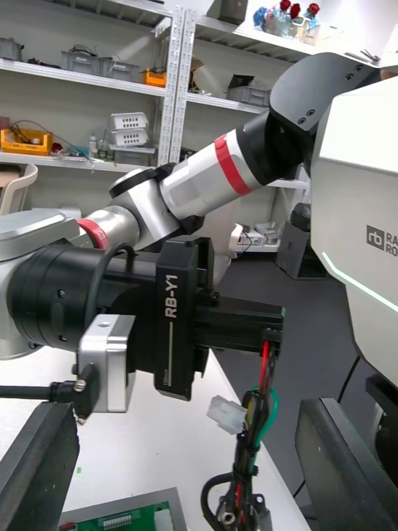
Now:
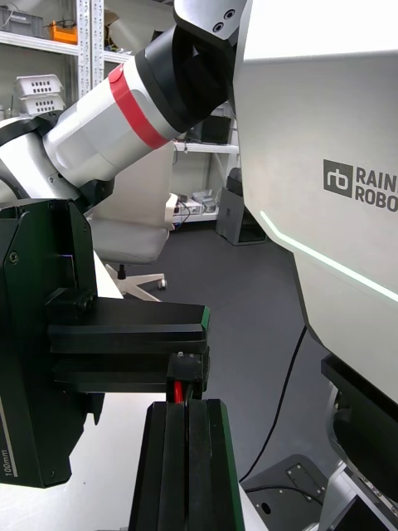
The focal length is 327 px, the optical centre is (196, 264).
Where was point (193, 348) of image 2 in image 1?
[276, 327]
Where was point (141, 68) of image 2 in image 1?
[240, 139]
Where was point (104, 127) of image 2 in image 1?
[207, 178]
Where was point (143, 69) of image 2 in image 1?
[242, 140]
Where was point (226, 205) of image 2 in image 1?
[288, 239]
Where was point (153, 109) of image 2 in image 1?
[246, 168]
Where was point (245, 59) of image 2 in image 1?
[320, 156]
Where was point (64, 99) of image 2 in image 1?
[147, 133]
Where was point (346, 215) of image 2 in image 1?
[380, 261]
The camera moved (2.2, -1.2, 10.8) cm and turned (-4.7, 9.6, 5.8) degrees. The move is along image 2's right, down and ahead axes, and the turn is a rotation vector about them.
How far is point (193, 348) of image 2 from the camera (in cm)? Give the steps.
In image 1: (276, 327)
Lens distortion: small
Without the rotation = (276, 327) rotated by (4.7, -9.6, -5.8) degrees = (224, 293)
Shift in y = 293 - 348 = -55 px
Pixels from centre = 293 - 264 = 29 px
Depth = (focal length * move down - pixels from centre * move ahead) / shift = (327 * (-1.2) - 29 * 10.8) / (-55) = (-392.4 - 313.2) / (-55) = -705.6 / (-55) = 12.8 cm
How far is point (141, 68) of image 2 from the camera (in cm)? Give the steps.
In image 1: (240, 139)
Lens distortion: small
Without the rotation = (240, 139) rotated by (4.7, -9.6, -5.8) degrees = (171, 107)
Shift in y = 107 - 68 = 39 px
Pixels from centre = 107 - 264 = -157 px
Depth = (focal length * move down - pixels from centre * move ahead) / shift = (327 * (-1.2) - (-157) * 10.8) / 39 = (-392.4 - (-1695.6)) / 39 = 1303.2 / 39 = 33.4 cm
